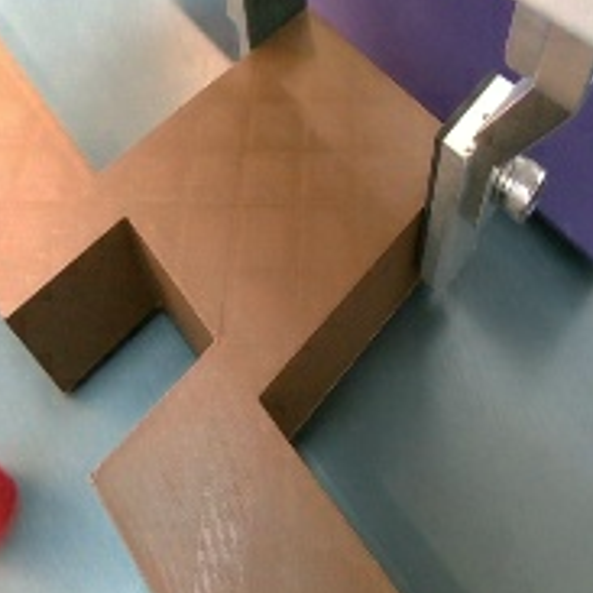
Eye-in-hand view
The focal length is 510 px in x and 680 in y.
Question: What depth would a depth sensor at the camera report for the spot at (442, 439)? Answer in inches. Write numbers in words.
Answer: Five inches

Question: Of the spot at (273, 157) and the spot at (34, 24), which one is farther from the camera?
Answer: The spot at (34, 24)

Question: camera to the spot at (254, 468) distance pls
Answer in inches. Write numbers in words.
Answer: Four inches

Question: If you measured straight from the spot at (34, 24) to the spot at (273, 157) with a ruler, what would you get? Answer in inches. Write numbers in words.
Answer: Five inches

